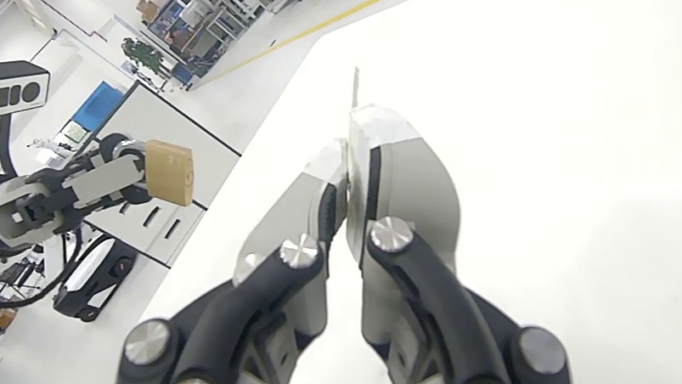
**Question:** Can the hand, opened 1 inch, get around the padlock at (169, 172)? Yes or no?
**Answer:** No.

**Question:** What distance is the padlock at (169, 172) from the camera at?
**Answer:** 11 inches.

